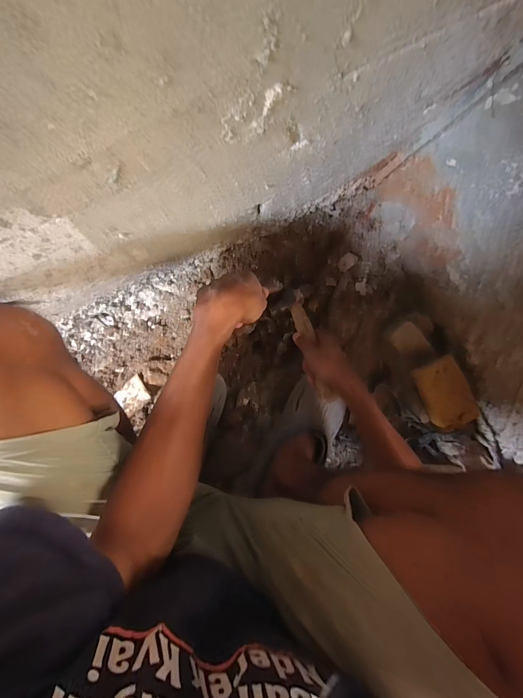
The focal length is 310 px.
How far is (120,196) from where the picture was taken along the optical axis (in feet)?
0.680

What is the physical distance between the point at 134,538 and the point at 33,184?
29.3 centimetres

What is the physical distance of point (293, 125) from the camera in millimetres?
223

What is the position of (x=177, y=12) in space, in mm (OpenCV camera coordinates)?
(-31, -121, 101)

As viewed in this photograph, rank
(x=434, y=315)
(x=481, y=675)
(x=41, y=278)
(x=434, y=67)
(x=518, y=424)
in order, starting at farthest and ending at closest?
1. (x=434, y=315)
2. (x=518, y=424)
3. (x=41, y=278)
4. (x=434, y=67)
5. (x=481, y=675)

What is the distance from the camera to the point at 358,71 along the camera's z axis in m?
0.192

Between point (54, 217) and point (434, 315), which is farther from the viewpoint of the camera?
point (434, 315)

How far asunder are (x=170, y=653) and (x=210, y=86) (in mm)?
332

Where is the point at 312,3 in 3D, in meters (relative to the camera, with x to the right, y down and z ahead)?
(0.022, -0.151, 0.123)

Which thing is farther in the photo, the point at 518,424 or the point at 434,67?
the point at 518,424

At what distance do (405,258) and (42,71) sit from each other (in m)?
0.675

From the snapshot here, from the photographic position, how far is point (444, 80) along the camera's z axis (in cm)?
27.3

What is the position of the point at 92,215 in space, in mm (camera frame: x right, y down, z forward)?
(-126, -100, 218)

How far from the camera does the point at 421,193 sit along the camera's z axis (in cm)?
51.3

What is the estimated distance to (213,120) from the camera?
17.3 centimetres

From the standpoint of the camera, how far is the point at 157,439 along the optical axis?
314 millimetres

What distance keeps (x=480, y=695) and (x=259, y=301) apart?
0.341 m

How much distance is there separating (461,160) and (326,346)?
0.335m

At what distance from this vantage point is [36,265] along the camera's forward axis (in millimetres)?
255

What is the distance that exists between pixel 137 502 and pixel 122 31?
33.2 centimetres

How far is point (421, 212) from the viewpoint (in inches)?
21.31

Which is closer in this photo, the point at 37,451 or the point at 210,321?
the point at 37,451

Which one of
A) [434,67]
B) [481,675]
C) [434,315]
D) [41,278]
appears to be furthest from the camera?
[434,315]
